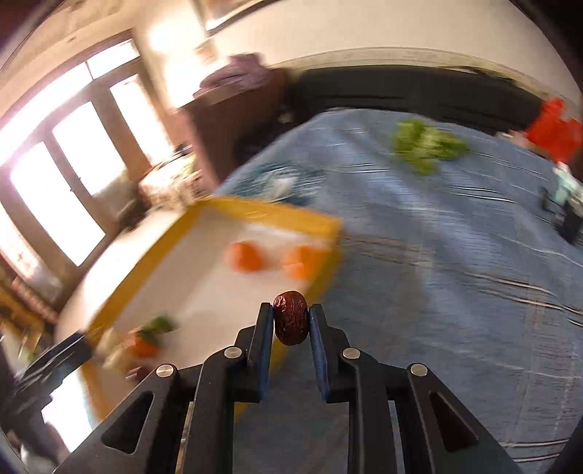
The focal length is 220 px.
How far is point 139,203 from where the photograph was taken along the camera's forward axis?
2454mm

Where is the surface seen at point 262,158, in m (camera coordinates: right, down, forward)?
(-0.051, -0.185, 0.416)

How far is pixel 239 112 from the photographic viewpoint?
1138mm

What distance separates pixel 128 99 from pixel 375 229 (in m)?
3.283

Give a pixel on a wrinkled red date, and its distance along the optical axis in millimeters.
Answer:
(290, 316), 110 millimeters

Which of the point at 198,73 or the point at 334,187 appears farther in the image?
the point at 198,73

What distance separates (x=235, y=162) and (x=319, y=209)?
120.3 centimetres

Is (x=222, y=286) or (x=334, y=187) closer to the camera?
(x=222, y=286)

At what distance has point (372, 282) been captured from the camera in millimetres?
195

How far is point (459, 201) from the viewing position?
220 mm

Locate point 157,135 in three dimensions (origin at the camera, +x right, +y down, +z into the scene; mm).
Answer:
(-1786, -1597, 2378)

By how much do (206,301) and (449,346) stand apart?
0.786ft

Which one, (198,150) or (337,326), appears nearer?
(337,326)

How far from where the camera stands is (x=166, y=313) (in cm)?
23.1

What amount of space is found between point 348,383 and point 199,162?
4.703 ft

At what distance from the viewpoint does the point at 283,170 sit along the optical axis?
0.365 m

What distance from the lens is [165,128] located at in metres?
2.421

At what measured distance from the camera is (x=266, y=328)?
0.095m
